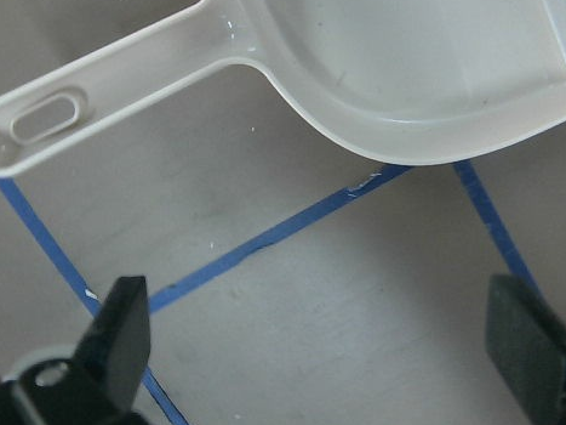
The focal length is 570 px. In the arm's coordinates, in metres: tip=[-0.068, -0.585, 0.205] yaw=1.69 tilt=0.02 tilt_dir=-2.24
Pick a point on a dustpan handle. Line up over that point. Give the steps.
Dustpan handle: pixel (22, 126)
Spot straight below the gripper: (306, 159)
Gap right in the picture ~ -0.134 m
Gap up in the picture ~ 0.032 m
Picture right, in the arm's axes = (cos(yaw), sin(yaw)) = (cos(1.69), sin(1.69)) = (-0.119, 0.993)
Picture up, in the arm's axes = (-sin(yaw), cos(yaw)) = (-0.993, -0.119)
Move = gap right * picture right + gap up * picture up = -0.134 * (-0.119, 0.993) + 0.032 * (-0.993, -0.119) = (-0.016, -0.137) m
New position = tip + move = (-0.068, -0.585) + (-0.016, -0.137) = (-0.084, -0.722) m
Length of the move = sqrt((-0.016)**2 + (-0.137)**2) = 0.138 m
Lined up before moving (within 0.02 m)? 0.138 >= 0.02, so no
